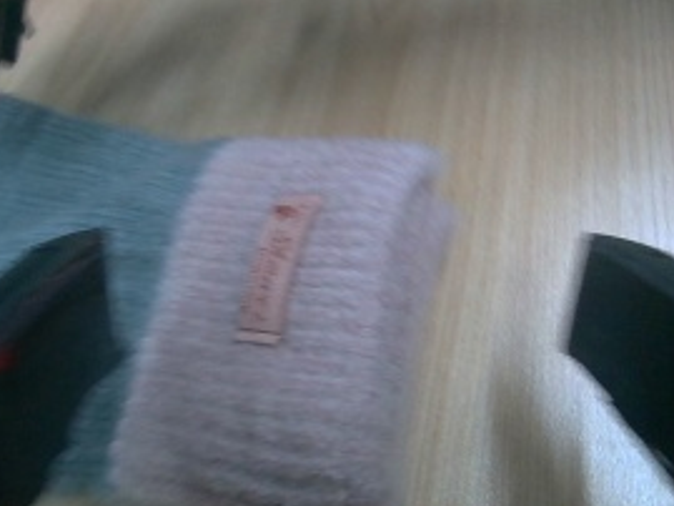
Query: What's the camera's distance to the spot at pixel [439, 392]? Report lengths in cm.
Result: Close to 12.4 centimetres.
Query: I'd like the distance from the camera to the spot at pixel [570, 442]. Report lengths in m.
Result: Depth: 0.115 metres.
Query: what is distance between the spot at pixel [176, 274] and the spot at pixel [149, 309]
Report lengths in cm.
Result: Estimated: 1.4 centimetres.
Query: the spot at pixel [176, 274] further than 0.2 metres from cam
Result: no
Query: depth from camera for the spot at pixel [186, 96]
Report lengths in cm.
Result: 18.6 centimetres.
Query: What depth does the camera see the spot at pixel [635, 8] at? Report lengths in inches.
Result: About 6.6 inches.
